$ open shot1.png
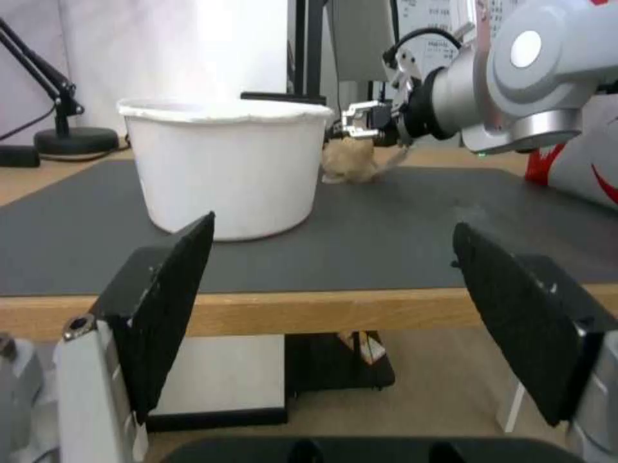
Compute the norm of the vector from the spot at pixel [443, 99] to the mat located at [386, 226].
About 5.1 inches.

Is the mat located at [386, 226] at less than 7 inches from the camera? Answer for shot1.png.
Nope.

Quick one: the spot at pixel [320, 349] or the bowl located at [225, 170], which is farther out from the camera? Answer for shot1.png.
The spot at pixel [320, 349].

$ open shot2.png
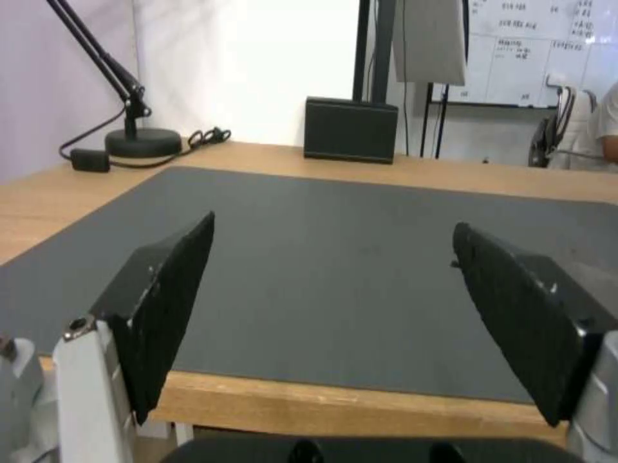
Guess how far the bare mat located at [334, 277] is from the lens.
About 11.5 inches.

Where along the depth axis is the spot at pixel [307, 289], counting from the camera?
About 10.8 inches.

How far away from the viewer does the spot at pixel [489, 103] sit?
About 107.9 inches.

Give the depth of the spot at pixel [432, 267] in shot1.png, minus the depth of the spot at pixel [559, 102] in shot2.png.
-68.9 inches.

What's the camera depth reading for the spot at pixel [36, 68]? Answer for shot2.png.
About 29.1 inches.

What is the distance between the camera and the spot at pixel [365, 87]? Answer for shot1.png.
About 114.7 inches.

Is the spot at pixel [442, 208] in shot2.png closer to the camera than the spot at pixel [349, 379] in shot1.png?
Yep.

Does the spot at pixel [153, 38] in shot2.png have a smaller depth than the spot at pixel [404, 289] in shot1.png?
Nope.

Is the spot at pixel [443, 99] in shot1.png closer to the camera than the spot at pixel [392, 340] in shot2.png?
Nope.

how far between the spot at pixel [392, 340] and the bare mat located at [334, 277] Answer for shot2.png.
About 3.0 inches.

